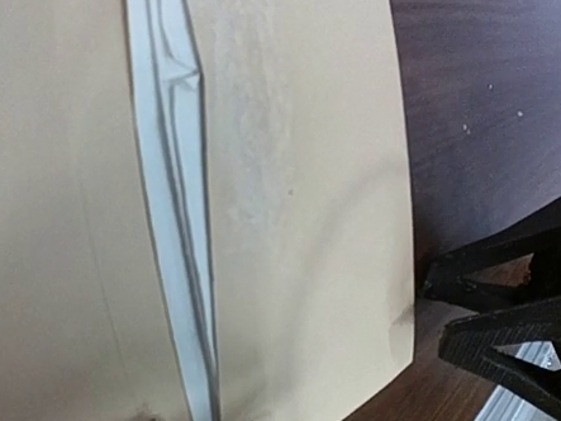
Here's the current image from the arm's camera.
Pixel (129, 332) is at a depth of 82 mm.
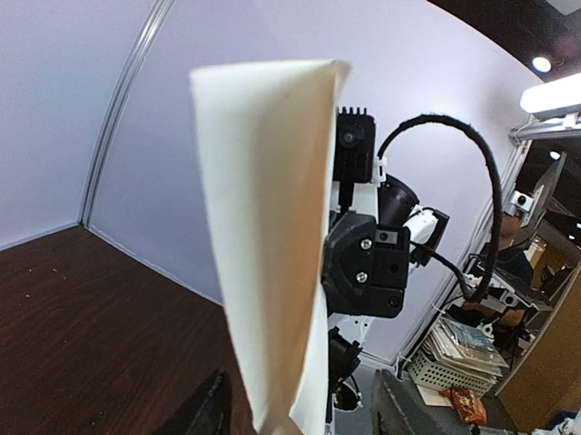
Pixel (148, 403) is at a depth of 375 mm.
